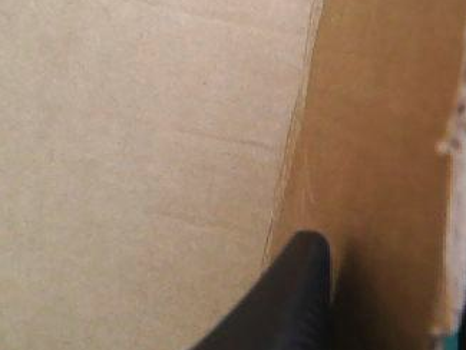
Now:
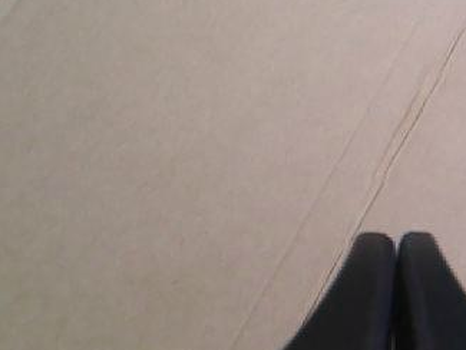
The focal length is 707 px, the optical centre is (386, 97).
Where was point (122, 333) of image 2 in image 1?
out of view
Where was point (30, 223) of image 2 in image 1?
out of view
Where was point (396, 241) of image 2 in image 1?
on the gripper
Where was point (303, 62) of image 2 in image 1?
out of view
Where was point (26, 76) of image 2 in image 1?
out of view
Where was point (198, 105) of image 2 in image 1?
out of view
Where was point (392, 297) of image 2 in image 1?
on the gripper
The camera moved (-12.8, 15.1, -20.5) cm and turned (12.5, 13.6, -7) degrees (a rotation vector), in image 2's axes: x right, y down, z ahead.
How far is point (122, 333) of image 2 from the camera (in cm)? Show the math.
Same point in image 1: out of view, so can't triangulate
Depth by eye ≈ 29.3 cm
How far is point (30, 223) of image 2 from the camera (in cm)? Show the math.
Same point in image 1: out of view, so can't triangulate
Depth by eye ≈ 29.7 cm
